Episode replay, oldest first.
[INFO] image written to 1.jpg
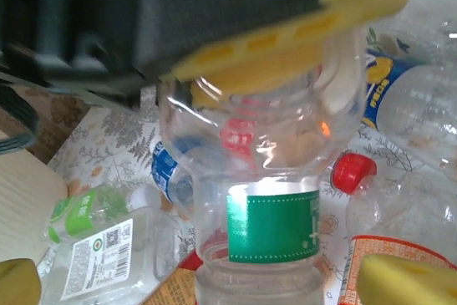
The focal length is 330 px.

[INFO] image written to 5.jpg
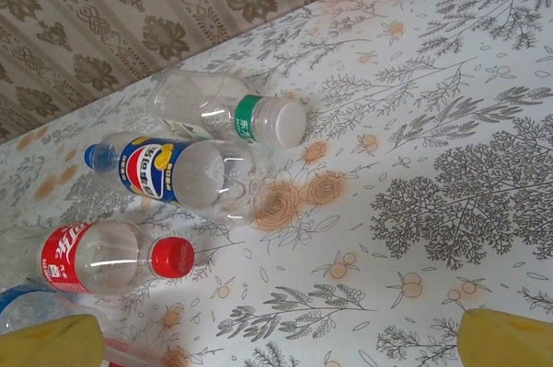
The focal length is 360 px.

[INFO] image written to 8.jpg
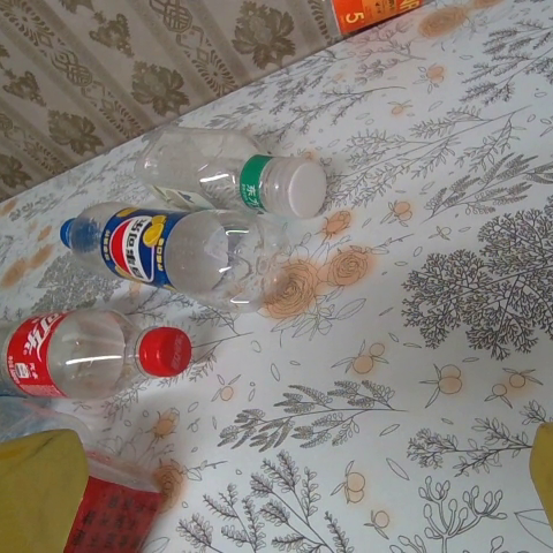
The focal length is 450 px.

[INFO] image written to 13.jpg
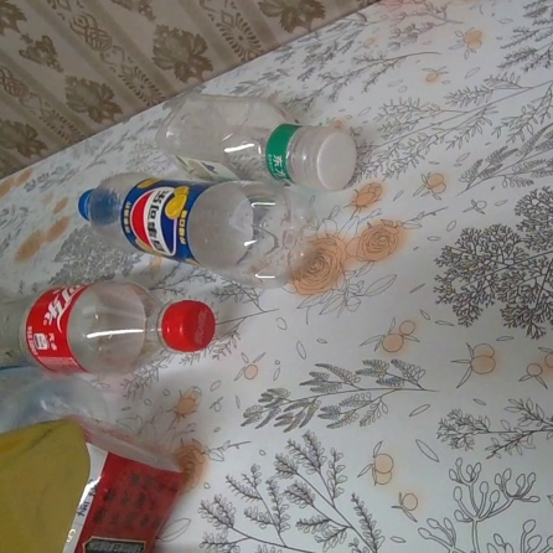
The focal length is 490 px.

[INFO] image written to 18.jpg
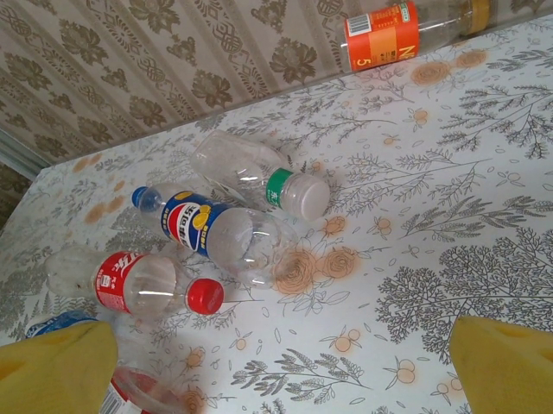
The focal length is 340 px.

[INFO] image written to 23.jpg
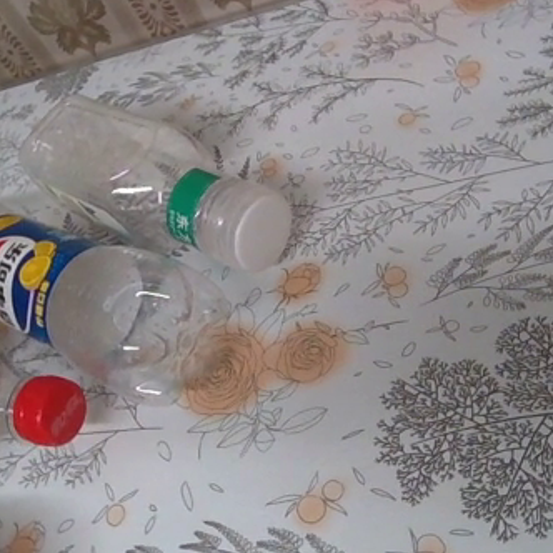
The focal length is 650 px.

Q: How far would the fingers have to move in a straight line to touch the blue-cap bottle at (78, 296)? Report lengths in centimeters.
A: around 20.4cm
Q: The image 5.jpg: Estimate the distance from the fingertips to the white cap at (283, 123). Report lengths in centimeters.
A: around 20.6cm
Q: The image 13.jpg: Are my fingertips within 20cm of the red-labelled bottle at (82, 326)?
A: no
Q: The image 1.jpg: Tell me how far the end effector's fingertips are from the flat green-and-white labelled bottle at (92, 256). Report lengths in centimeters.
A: around 25.6cm
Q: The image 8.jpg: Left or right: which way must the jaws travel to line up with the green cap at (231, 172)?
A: left
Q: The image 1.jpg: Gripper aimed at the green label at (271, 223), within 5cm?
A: yes
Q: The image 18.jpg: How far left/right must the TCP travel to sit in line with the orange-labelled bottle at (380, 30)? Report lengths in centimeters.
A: right by 11.2cm
